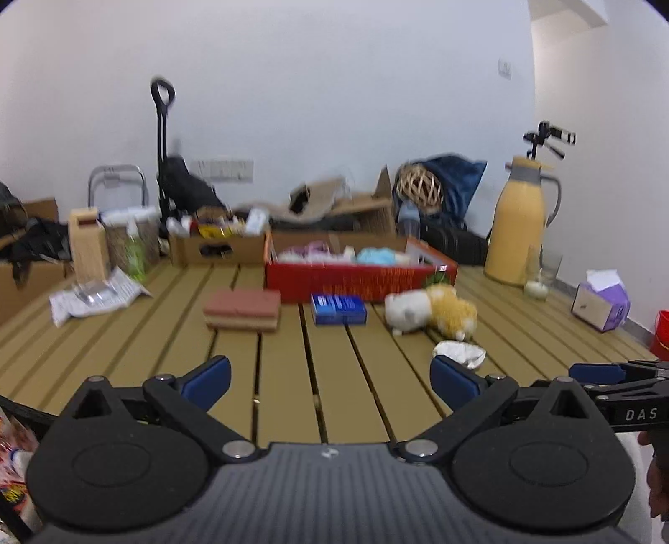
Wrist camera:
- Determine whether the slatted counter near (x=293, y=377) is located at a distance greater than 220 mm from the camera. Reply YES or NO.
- YES
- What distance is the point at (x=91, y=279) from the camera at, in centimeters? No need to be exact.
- 49 cm
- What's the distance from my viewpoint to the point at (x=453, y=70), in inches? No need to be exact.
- 43 in
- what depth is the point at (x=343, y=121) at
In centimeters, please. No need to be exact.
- 113 cm
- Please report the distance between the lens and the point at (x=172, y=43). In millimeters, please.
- 871 mm
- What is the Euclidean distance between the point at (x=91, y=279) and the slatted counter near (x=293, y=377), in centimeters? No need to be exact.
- 48 cm
